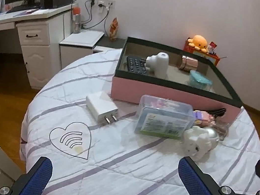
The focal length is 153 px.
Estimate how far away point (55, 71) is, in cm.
121.9
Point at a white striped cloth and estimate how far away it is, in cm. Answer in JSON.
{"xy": [117, 186], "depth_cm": 18.3}
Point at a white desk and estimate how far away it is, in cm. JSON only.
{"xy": [18, 18], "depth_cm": 81.7}
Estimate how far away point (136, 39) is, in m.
0.42
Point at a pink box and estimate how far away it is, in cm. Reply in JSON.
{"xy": [142, 89], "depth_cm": 26.6}
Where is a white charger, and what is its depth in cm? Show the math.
Pixel: (101, 108)
Edges: (91, 114), (112, 101)
Apparent span = sqrt((112 - 91)**2 + (114 - 101)**2) = 25 px
Actual span ~ 4.3 cm
Depth = focal length * actual span / apparent span = 153 * 4.3 / 25 = 26.3 cm
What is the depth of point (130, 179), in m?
0.19
